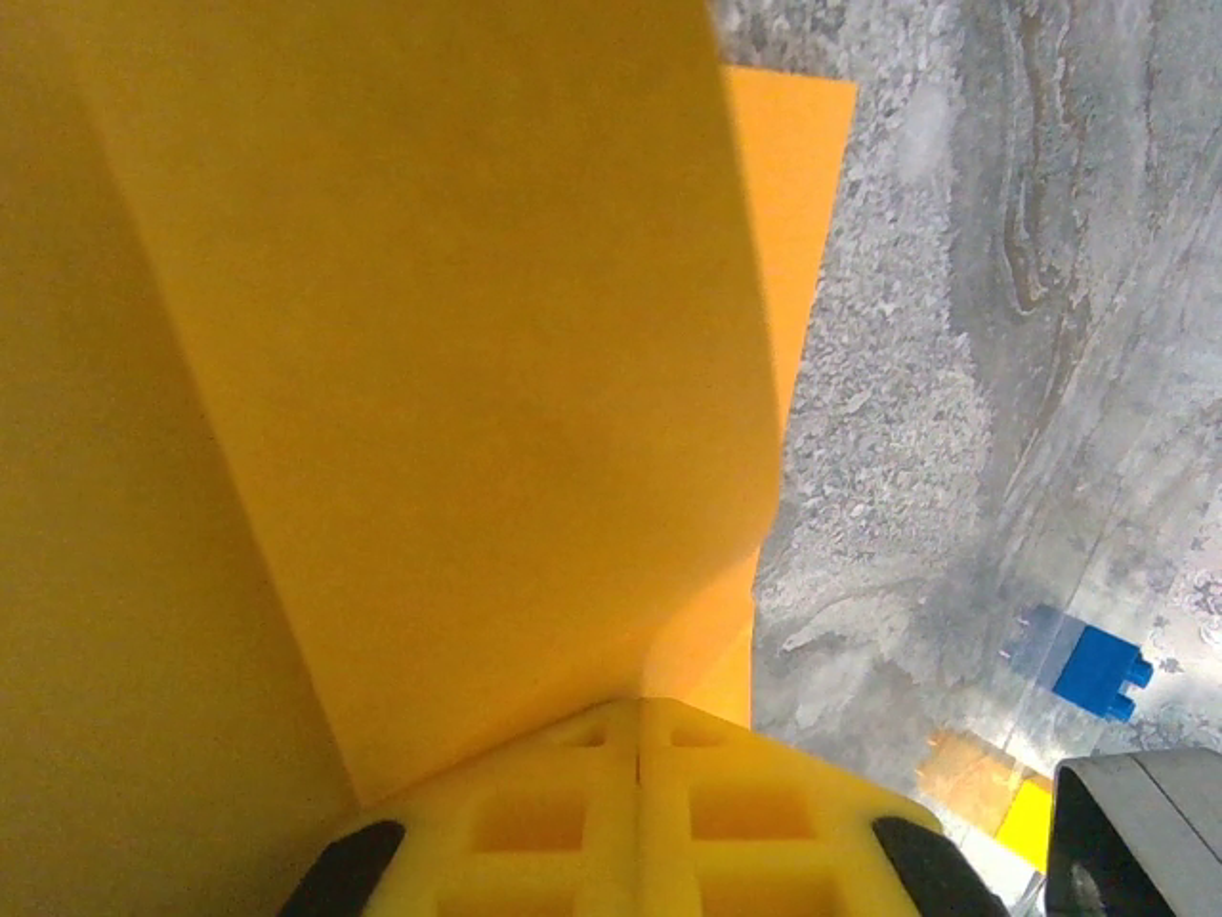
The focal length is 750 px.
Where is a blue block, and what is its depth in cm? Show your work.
Position in the image: (1104, 660)
Endpoints: (1088, 709), (1123, 641)
Span in pixels = √((1123 − 1088)² + (709 − 641)²) = 76 px
True span ≈ 3.0 cm
Distance = focal length × true span / span in pixels = 750 × 3.0 / 76 = 29.6 cm
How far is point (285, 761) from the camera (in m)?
0.061
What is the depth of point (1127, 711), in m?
0.296
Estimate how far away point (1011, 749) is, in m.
0.286
